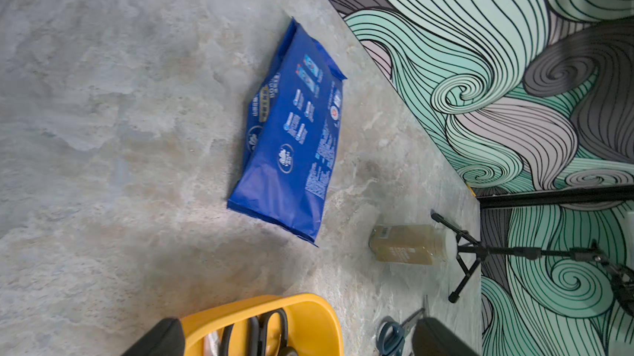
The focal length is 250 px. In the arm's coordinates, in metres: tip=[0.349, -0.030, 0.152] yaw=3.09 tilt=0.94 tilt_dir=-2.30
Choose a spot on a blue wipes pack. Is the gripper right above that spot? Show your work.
Blue wipes pack: at (294, 107)
Where the gripper would land: (181, 286)
Offset right in the image ≈ 0.083 m
Offset up in the image ≈ 0.158 m
Image right, in the arm's axes = (cos(yaw), sin(yaw)) = (cos(3.09), sin(3.09)) = (-0.999, 0.052)
Image up, in the arm's axes = (-sin(yaw), cos(yaw)) = (-0.052, -0.999)
Move = offset right · image right + offset up · image up = 0.083 · (-0.999, 0.052) + 0.158 · (-0.052, -0.999) = (-0.091, -0.154) m
New position = tip + move = (0.349, -0.030) + (-0.091, -0.154) = (0.258, -0.184) m
Distance to move = √((-0.091)² + (-0.154)²) = 0.179 m
Lined up (within 0.02 m)? 0.179 ≥ 0.02, so no
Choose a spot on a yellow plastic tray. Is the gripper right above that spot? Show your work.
Yellow plastic tray: at (314, 326)
Where the gripper would land: (181, 286)
Offset right in the image ≈ 0.112 m
Offset up in the image ≈ -0.040 m
Image right, in the arm's axes = (cos(yaw), sin(yaw)) = (cos(3.09), sin(3.09)) = (-0.999, 0.052)
Image up, in the arm's axes = (-sin(yaw), cos(yaw)) = (-0.052, -0.999)
Move = offset right · image right + offset up · image up = 0.112 · (-0.999, 0.052) + (-0.040) · (-0.052, -0.999) = (-0.110, 0.046) m
New position = tip + move = (0.349, -0.030) + (-0.110, 0.046) = (0.239, 0.016) m
Distance to move = √((-0.110)² + 0.046²) = 0.119 m
Lined up (within 0.02 m)? 0.119 ≥ 0.02, so no
